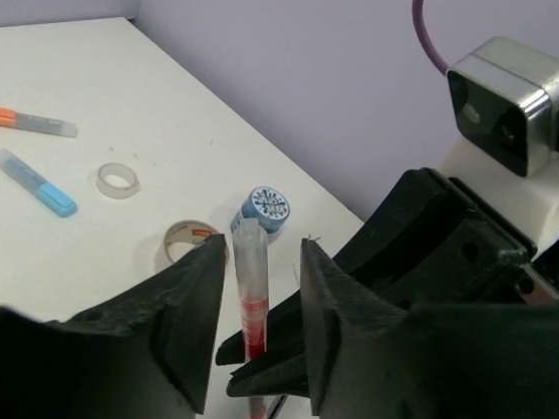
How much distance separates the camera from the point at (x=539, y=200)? 0.148 metres
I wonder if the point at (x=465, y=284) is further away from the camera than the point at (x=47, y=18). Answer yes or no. No
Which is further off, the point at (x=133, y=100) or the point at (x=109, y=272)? The point at (x=133, y=100)
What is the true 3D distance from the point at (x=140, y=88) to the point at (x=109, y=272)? 0.382 metres
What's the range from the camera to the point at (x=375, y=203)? 0.783 metres
